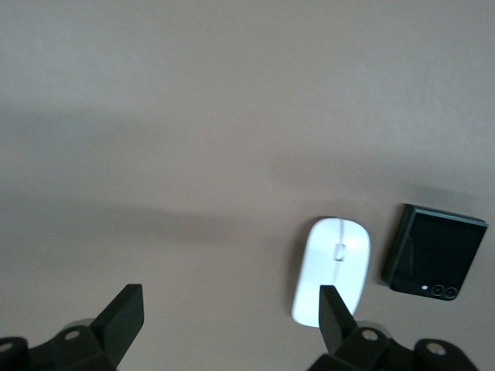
For a two-finger grasp, how wide is the phone (mm)? approximately 80mm
camera to the phone distance pls
(in mm) approximately 277mm
From where this photo was taken, how far away is the mouse (mm)? approximately 267mm
